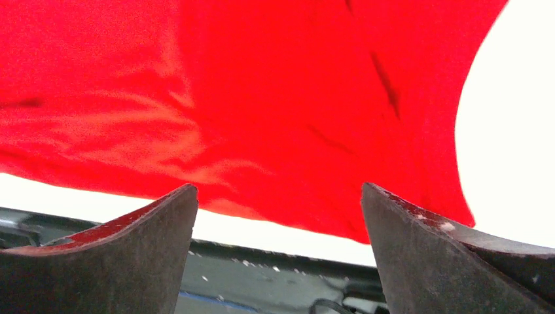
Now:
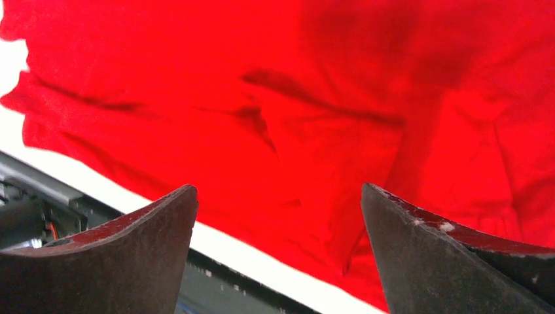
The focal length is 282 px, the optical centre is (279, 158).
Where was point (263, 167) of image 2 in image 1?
[171, 129]
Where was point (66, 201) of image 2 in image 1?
[11, 224]
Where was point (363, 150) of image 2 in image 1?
[248, 83]
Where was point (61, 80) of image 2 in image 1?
out of view
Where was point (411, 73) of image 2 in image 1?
out of view
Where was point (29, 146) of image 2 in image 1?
out of view
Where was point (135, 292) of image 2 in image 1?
on the gripper
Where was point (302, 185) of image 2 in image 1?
[209, 135]
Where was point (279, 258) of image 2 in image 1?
[214, 211]
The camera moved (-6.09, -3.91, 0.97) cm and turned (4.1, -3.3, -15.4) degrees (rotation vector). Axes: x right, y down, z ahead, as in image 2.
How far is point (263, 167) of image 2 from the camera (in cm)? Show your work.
In image 1: (171, 129)
Lens distortion: small
Corrected for the turn = (171, 129) rotated by (-4.1, 3.3, 15.4) degrees = (198, 125)
Disparity in x = 198 - 263 = -65 px
Pixels from centre = 198 - 279 = -81 px
Depth = (focal length * move right - pixels from centre * move ahead) / disparity = (282 * (-6.09) - (-81) * 0.97) / (-65) = (-1717.38 - (-78.57)) / (-65) = -1638.81 / (-65) = 25.2 cm
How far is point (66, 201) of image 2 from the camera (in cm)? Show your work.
In image 1: (11, 224)
Lens distortion: small
Corrected for the turn = (11, 224) rotated by (-4.1, 3.3, 15.4) degrees = (28, 172)
Disparity in x = 28 - 66 = -38 px
Pixels from centre = 28 - 279 = -251 px
Depth = (focal length * move right - pixels from centre * move ahead) / disparity = (282 * (-6.09) - (-251) * 0.97) / (-38) = (-1717.38 - (-243.47)) / (-38) = -1473.91 / (-38) = 38.8 cm
